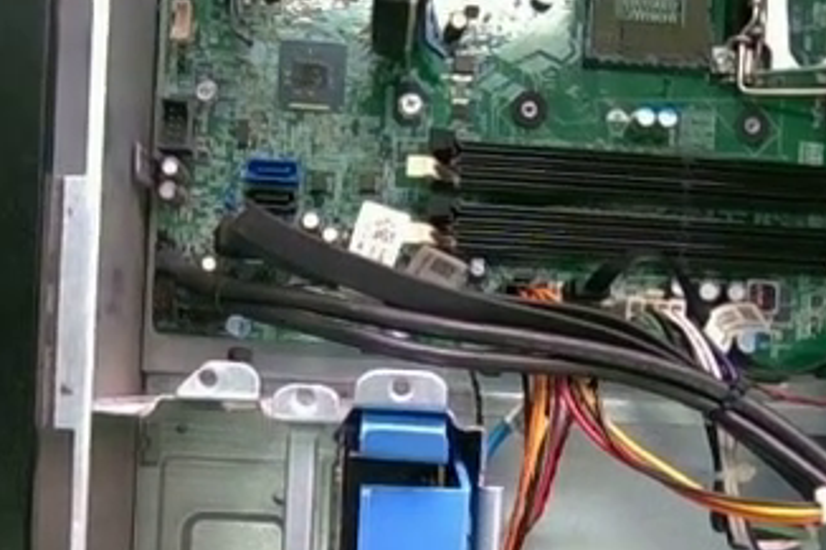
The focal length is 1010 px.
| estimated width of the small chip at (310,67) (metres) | 0.021 |
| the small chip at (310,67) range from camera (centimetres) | 32.3 |
